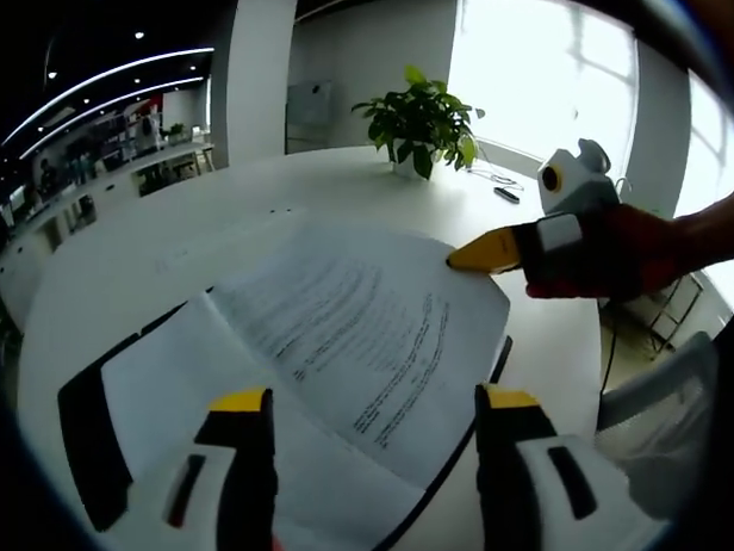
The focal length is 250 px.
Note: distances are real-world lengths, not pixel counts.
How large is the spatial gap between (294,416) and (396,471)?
3.33 inches

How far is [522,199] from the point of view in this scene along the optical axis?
0.782 metres

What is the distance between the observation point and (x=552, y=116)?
1.359 m

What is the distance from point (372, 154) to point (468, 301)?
1107 millimetres

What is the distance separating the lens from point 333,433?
15.5 centimetres

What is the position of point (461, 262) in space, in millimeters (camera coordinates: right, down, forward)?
(64, -9, 161)

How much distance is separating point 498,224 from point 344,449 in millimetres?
550

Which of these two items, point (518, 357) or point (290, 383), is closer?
point (290, 383)

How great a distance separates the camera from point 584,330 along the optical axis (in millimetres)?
256

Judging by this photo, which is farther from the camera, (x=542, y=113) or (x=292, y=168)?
(x=542, y=113)

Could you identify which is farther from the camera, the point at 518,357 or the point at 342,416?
the point at 518,357

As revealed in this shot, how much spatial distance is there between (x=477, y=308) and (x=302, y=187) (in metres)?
0.557

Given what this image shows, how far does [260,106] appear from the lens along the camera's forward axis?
2.066 m

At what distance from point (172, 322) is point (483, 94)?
99.85 inches

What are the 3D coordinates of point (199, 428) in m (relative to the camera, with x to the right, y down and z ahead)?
(-0.133, 0.120, 0.137)

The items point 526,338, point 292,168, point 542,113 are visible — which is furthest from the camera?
point 542,113

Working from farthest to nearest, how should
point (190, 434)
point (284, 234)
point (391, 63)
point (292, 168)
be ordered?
1. point (391, 63)
2. point (292, 168)
3. point (284, 234)
4. point (190, 434)

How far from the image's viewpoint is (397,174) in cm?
77.1

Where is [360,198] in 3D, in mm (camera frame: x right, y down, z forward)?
(-16, -176, 556)

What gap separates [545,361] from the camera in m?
0.219

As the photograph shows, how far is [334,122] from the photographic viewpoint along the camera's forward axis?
2.629 metres

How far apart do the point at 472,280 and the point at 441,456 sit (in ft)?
0.433

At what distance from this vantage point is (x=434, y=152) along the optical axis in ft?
2.128
